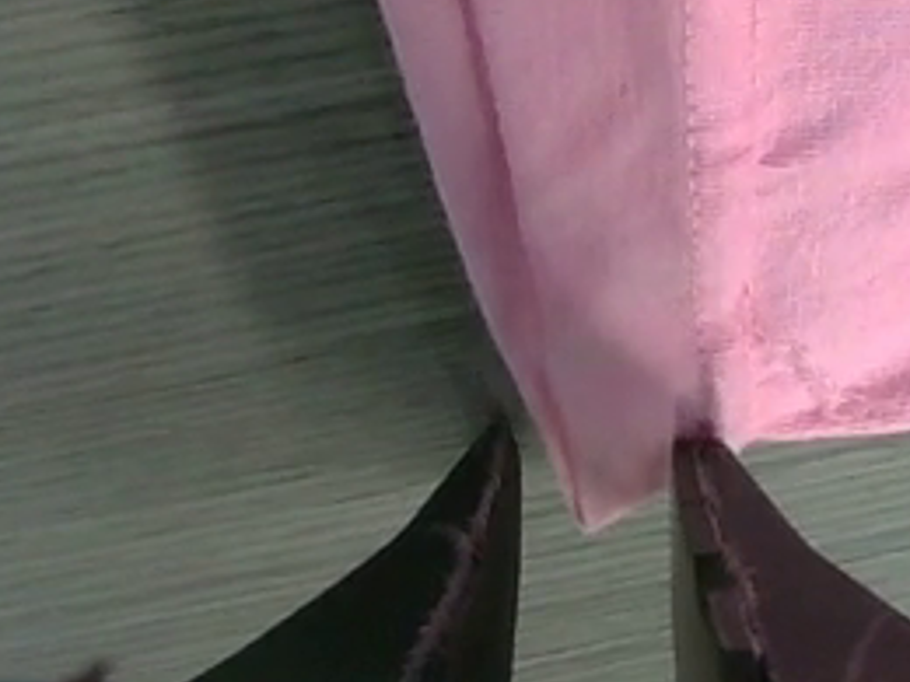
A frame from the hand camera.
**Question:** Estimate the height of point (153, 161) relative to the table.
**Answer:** Approximately 0 mm.

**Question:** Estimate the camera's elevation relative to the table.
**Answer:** Approximately 81 mm.

